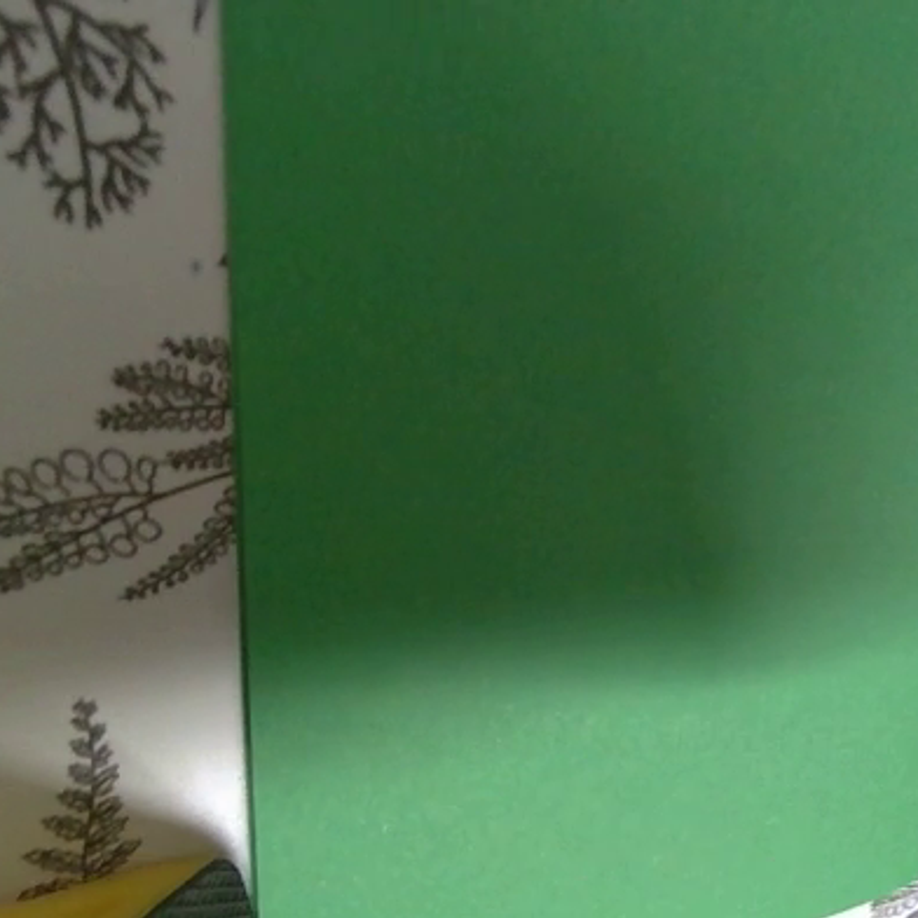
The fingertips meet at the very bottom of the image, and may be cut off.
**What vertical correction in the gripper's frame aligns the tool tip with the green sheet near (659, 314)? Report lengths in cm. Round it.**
up: 5cm

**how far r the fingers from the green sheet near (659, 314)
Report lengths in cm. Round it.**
6cm

